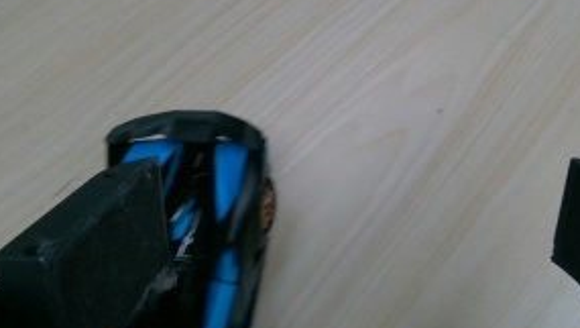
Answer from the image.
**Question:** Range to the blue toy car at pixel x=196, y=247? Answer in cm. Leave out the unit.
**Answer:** 15.7

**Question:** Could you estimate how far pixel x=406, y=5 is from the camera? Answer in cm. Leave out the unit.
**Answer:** 23.9

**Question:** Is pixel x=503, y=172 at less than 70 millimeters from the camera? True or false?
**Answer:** false

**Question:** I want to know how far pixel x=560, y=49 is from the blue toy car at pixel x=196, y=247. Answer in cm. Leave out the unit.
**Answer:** 19.1

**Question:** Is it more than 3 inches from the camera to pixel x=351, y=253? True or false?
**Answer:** true

